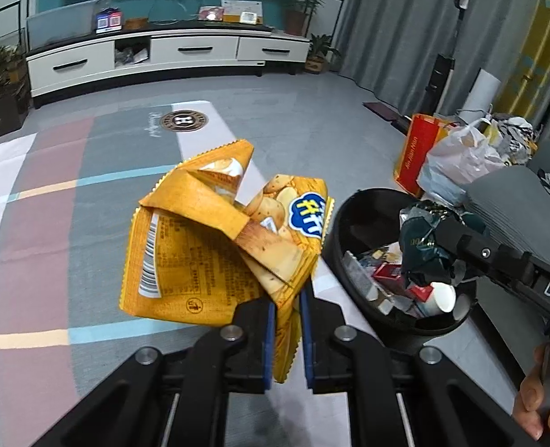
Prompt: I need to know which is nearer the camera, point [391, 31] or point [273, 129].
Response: point [273, 129]

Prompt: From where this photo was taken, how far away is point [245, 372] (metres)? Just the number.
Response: 0.07

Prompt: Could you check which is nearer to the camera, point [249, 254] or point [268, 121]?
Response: point [249, 254]

